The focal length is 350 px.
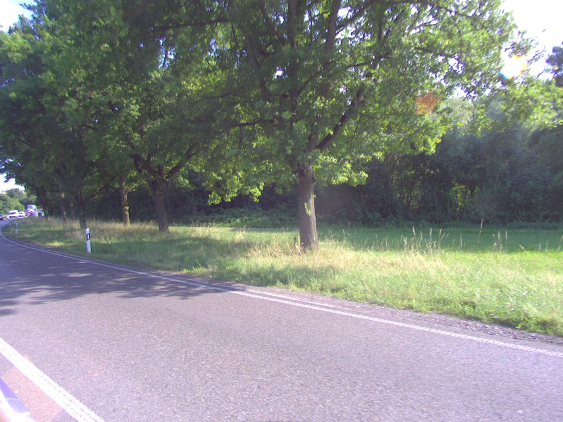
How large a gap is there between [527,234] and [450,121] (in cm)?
1673

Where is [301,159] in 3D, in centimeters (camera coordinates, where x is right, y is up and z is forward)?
(57, 143, 1009)

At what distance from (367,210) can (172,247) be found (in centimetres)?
2046

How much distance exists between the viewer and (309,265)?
9.27m

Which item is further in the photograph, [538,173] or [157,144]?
[538,173]

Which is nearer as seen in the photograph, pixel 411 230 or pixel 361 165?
pixel 361 165

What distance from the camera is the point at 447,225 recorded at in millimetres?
25924

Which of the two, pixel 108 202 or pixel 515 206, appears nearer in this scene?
pixel 515 206

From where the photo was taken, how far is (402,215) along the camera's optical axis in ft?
94.7

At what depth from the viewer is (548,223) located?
76.2ft

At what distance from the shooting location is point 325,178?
1116cm

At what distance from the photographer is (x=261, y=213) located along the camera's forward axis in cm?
3791

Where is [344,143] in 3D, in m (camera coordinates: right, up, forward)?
(2.69, 2.81, 15.09)

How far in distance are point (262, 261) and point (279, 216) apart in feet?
83.5

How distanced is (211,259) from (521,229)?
74.4 ft

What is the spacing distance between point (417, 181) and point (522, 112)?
68.9ft

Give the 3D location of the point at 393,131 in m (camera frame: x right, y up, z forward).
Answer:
(5.08, 3.51, 16.11)

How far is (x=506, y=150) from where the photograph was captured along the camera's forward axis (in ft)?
86.8

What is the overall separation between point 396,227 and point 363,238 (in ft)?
23.9

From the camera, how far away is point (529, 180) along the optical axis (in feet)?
85.5

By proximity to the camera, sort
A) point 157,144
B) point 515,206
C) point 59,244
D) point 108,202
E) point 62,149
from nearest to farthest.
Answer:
1. point 157,144
2. point 59,244
3. point 62,149
4. point 515,206
5. point 108,202

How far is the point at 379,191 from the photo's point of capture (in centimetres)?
3022

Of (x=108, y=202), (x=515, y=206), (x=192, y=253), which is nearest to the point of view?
(x=192, y=253)
